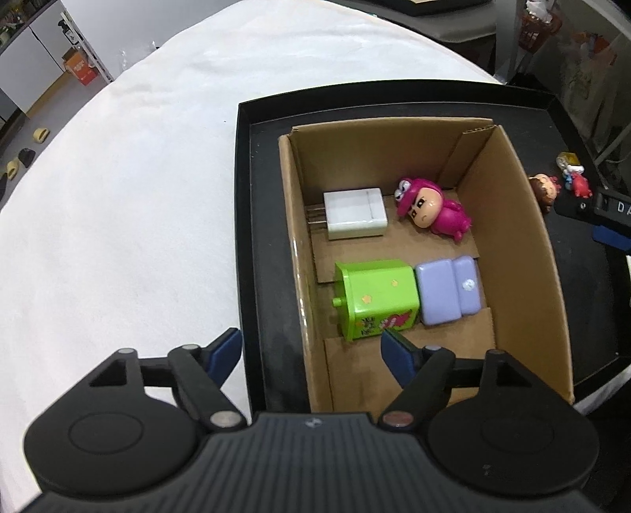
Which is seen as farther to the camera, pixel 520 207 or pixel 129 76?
pixel 129 76

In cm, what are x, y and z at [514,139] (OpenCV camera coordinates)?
(22.9, -14.0, 25.1)

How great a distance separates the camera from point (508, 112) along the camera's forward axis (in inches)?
10.25

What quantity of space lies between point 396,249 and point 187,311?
18.2cm

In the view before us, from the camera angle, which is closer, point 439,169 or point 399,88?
point 439,169

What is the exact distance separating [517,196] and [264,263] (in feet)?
0.647

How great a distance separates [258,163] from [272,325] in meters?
0.155

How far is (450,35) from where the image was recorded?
1.188 ft

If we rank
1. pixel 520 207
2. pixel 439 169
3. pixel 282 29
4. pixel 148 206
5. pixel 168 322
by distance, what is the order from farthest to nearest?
pixel 282 29
pixel 148 206
pixel 168 322
pixel 439 169
pixel 520 207

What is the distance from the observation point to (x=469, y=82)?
241mm

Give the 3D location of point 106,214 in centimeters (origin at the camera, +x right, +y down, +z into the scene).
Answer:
(-24.6, -5.9, 28.6)

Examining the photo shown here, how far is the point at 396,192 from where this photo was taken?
0.218 m

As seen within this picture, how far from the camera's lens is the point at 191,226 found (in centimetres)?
26.2

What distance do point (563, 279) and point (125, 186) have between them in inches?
19.28

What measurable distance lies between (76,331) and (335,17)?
22.62 inches

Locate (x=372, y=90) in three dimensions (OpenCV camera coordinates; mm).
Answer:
(62, -176, 258)

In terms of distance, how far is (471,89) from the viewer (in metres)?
0.249

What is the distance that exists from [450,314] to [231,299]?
16.8cm

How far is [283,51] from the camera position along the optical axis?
33.6cm

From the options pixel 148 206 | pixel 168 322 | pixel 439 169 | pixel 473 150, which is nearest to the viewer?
pixel 473 150

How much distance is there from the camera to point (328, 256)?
0.743 ft

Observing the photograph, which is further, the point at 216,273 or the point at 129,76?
the point at 129,76

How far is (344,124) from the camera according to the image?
0.533ft
